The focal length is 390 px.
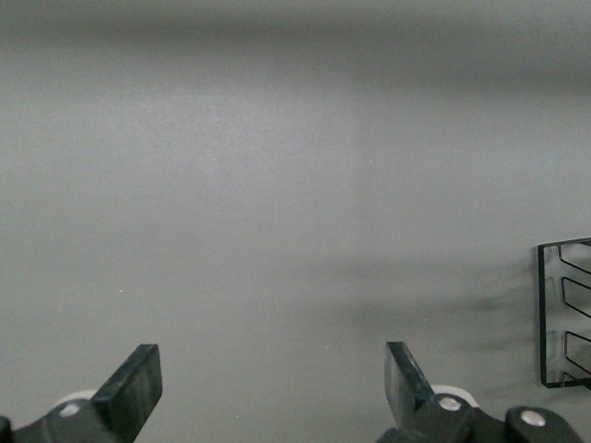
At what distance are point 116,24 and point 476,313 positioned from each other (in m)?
0.683

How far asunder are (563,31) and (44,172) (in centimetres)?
78.2

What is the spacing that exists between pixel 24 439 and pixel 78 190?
0.544 m

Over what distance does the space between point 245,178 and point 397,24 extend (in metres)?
0.309

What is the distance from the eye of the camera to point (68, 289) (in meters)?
0.592

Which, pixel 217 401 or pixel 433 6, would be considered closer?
pixel 433 6

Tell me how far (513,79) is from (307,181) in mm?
331

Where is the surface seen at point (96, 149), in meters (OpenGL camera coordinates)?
(-0.293, 0.106, -0.567)

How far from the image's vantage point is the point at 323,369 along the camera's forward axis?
60.2 centimetres

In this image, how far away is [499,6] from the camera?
539 mm

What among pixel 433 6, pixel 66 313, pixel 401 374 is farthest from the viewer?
pixel 66 313

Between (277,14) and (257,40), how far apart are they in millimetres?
45

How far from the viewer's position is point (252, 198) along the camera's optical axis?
0.573 meters

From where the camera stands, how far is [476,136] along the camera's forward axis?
0.560 m

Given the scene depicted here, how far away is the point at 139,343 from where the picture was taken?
1.969 ft

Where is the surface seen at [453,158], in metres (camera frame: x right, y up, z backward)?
(0.233, 0.093, -0.564)

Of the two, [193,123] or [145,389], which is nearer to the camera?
[145,389]

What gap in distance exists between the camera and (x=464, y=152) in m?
0.563

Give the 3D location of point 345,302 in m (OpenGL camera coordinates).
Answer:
(0.076, -0.124, -0.590)

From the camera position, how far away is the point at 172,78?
1.820 ft

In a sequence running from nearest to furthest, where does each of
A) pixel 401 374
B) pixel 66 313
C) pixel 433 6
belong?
pixel 401 374 → pixel 433 6 → pixel 66 313

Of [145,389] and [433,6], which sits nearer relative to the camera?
[145,389]

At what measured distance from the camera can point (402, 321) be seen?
1.943 feet
